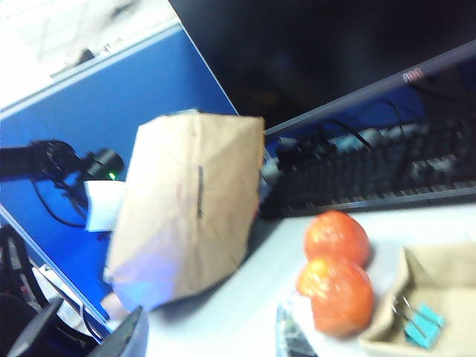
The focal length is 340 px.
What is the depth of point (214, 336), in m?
0.458
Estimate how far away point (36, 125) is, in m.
0.674
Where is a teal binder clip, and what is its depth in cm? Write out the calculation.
Pixel: (422, 329)
Edge pixels: (407, 340), (422, 303)
Size in the image = sqrt((422 - 407)^2 + (340 - 303)^2) = 40 px
Actual size: about 3.4 cm
Depth = focal length * actual size / size in the image = 340 * 3.4 / 40 = 28.9 cm
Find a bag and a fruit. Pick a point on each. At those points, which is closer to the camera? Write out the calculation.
Bag: pixel (189, 208), depth: about 48.9 cm
Fruit: pixel (335, 233), depth: about 38.5 cm
Comparison: 38.5 < 48.9
Answer: fruit
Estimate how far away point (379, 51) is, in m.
0.471
